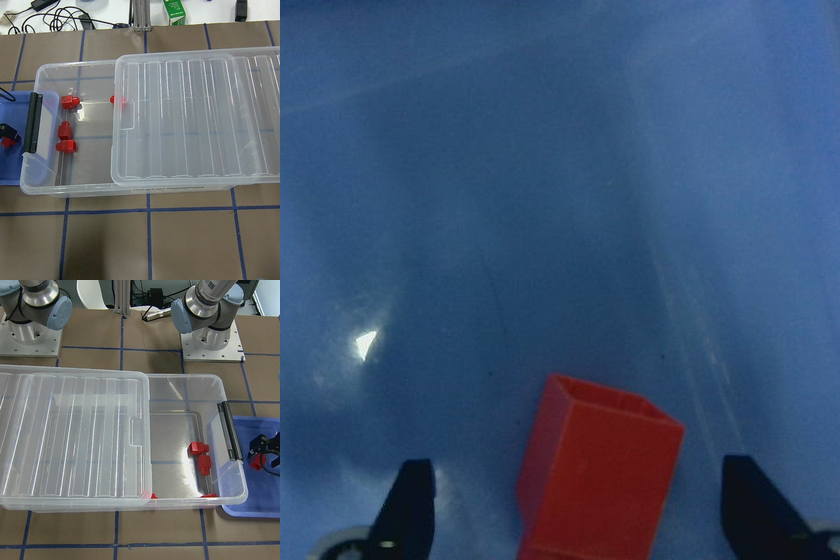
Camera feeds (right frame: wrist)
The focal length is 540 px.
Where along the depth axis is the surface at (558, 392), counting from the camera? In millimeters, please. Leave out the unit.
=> 145
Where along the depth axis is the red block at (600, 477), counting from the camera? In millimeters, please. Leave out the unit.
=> 134
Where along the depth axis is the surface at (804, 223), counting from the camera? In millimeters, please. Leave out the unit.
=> 179
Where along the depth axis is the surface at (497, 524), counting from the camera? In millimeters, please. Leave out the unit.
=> 159
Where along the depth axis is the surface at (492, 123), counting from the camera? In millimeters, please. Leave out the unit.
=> 155
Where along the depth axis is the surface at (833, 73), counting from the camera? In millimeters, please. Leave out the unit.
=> 177
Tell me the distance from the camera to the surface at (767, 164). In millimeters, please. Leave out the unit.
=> 175
